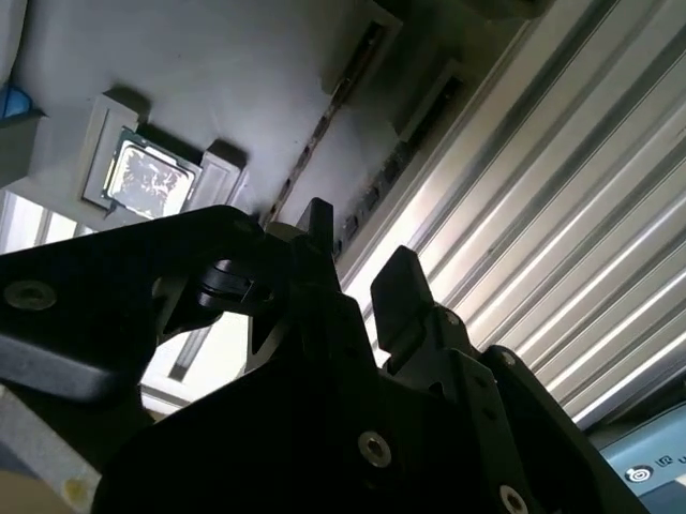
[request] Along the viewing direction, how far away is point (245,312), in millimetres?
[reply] 103 mm from the camera.
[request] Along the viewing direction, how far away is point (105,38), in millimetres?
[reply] 171 mm from the camera.
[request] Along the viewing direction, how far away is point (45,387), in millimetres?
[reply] 61 mm from the camera.
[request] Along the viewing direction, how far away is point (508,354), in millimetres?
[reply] 113 mm from the camera.
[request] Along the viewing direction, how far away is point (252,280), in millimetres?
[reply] 101 mm from the camera.
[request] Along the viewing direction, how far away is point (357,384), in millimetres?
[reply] 72 mm from the camera.
